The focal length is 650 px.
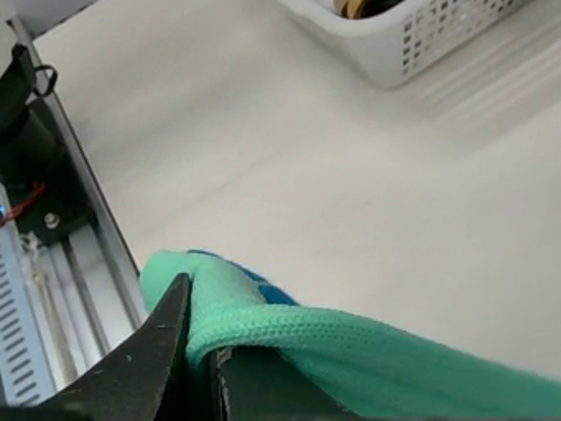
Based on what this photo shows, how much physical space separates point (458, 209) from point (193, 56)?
0.32 metres

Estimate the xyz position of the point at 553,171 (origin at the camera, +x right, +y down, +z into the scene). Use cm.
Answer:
(18.5, -2.7, 45.7)

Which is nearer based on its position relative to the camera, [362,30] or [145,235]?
[362,30]

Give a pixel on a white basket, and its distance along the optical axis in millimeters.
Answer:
(479,2), 500 millimeters

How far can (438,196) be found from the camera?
47.1 centimetres

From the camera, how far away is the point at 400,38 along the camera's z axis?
18.69 inches

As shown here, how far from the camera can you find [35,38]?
2.721 ft

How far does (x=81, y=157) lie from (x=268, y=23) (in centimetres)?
22.8

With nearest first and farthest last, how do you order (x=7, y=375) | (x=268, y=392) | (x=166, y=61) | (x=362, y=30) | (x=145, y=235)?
1. (x=268, y=392)
2. (x=362, y=30)
3. (x=7, y=375)
4. (x=145, y=235)
5. (x=166, y=61)

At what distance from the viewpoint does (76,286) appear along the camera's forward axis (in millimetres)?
512

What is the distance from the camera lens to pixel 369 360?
0.11m

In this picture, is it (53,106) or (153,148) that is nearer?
(153,148)

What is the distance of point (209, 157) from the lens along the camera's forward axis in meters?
0.56

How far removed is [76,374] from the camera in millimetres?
463

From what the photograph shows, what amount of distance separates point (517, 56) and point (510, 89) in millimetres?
36

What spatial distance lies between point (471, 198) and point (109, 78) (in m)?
0.40

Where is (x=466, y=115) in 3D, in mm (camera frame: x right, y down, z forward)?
(141, -73, 507)

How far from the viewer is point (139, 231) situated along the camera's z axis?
0.53 metres
